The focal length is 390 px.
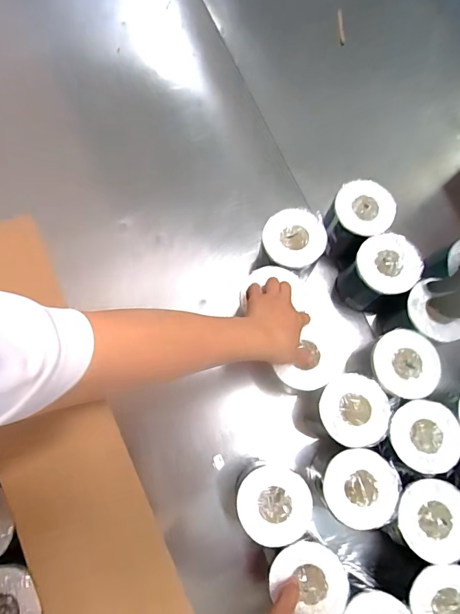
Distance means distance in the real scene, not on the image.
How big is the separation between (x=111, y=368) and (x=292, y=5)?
1.145 metres

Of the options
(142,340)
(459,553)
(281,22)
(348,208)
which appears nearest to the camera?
(142,340)

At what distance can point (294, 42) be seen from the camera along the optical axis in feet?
3.564

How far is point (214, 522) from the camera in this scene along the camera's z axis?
0.805 meters

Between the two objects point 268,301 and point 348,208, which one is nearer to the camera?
point 268,301

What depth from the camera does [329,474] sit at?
0.507 meters

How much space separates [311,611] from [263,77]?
4.018ft

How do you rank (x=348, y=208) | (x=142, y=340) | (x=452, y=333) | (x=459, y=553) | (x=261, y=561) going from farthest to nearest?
(x=261, y=561) → (x=348, y=208) → (x=452, y=333) → (x=459, y=553) → (x=142, y=340)

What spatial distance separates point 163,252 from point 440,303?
1.521 feet

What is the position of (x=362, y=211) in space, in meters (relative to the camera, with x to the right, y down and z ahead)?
(0.204, -0.146, 0.602)

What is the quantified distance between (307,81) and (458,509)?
1.138 metres

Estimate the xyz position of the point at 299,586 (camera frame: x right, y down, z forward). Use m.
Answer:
(0.083, 0.335, 0.470)

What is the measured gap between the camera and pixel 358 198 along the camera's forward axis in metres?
0.606

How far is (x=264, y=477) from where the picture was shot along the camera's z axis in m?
0.511

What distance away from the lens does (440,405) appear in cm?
52.3

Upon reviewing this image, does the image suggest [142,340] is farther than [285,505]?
No

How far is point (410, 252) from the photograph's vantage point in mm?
577

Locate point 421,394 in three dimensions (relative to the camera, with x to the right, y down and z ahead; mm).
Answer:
(256, 117, 524)

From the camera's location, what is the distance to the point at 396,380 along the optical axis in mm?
533

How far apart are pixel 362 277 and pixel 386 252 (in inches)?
2.07

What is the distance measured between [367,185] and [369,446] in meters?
0.385

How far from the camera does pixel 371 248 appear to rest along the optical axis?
583mm

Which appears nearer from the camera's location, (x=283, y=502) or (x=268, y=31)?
(x=283, y=502)
